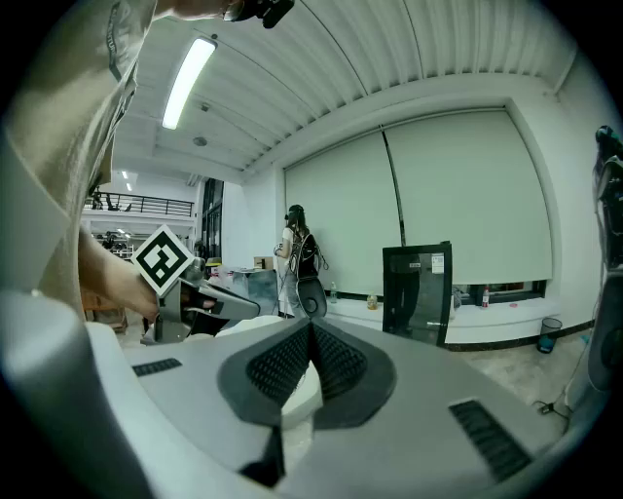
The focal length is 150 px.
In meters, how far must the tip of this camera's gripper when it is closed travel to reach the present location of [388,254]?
0.820

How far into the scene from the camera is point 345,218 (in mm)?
1814

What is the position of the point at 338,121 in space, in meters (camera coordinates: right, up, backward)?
(0.345, 1.646, -1.578)

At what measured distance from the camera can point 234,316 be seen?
0.187m

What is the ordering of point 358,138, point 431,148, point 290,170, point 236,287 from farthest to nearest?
1. point 290,170
2. point 236,287
3. point 358,138
4. point 431,148

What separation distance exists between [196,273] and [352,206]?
1791mm

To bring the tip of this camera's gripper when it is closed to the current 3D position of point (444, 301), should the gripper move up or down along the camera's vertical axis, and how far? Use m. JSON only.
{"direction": "down", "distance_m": 0.237}

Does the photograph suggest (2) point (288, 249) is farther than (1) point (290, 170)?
No

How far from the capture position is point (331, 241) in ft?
6.326

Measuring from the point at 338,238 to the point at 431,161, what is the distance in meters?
1.428

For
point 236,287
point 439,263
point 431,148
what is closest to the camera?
point 439,263

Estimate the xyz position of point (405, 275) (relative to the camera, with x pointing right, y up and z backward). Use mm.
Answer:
(519, -162, -730)

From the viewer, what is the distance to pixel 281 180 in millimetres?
2437

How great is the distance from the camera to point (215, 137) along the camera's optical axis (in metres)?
1.781

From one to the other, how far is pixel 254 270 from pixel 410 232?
6.796ft

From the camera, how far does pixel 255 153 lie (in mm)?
2400

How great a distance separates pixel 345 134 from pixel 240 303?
224.6 cm

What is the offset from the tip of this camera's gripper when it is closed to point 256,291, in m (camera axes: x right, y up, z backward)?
(-0.758, -0.576, -1.795)

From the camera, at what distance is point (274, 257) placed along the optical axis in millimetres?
2312

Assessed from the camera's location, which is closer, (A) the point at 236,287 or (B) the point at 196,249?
(A) the point at 236,287

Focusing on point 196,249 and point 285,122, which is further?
point 196,249

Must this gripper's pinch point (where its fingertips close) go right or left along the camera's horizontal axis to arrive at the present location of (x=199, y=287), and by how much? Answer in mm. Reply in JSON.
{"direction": "left", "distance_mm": 151}

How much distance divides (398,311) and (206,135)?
3163mm

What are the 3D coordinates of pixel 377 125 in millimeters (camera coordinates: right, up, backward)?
(834, 1551, -1476)

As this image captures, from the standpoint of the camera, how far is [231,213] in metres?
3.309

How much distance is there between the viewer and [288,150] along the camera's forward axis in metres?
2.112

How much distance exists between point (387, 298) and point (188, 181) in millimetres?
8686
